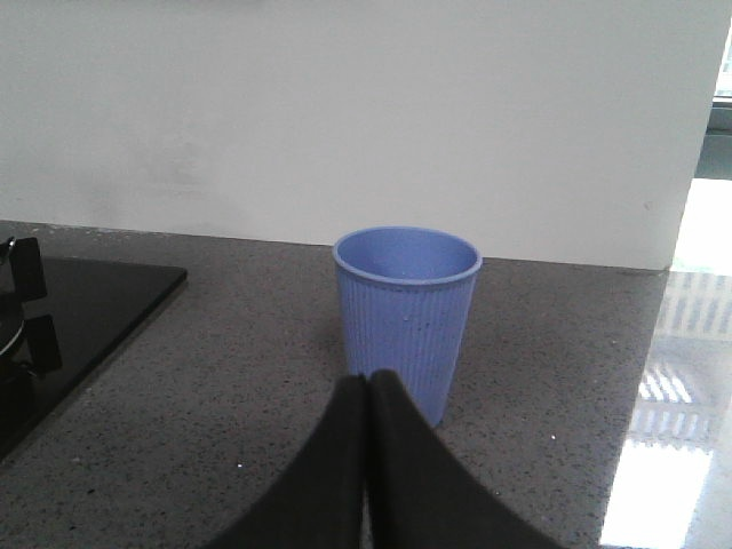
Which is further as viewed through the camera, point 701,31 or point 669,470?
point 701,31

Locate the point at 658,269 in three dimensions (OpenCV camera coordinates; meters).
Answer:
(0.283, 0.007, 0.556)

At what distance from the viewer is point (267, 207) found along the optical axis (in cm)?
58.8

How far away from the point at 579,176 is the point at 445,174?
124 millimetres

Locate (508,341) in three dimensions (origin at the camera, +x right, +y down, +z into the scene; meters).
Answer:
(0.106, 0.060, 0.429)

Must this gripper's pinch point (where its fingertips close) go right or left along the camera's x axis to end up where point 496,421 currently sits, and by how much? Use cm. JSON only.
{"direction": "right", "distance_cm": 7.6}

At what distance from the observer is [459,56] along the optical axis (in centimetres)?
50.5

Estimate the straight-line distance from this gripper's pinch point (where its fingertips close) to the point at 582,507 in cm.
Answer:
21.7

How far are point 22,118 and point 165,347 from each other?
1.148ft

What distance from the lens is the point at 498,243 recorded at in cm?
57.1

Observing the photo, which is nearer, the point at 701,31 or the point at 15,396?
the point at 15,396

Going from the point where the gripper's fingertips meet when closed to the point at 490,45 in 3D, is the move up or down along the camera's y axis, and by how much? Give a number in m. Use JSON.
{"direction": "up", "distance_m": 0.223}

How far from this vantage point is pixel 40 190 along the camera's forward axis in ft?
2.02

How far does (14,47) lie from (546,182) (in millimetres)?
539

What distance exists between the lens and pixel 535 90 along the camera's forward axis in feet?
1.65

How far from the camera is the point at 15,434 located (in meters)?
0.31

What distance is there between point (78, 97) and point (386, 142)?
1.030ft

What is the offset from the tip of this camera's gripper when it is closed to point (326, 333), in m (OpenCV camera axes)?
(-0.034, 0.022, 0.311)

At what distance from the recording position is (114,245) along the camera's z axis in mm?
569

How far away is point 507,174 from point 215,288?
29.2cm

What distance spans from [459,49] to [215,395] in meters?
0.36

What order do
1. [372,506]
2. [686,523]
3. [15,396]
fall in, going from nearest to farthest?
[372,506] < [686,523] < [15,396]

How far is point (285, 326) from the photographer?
0.44m

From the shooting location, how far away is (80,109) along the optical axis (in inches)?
22.57

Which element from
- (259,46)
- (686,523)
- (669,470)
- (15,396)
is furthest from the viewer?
(259,46)

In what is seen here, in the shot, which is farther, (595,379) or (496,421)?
(595,379)

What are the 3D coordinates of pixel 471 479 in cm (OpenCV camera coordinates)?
(1.4, 2.9, 7.5)
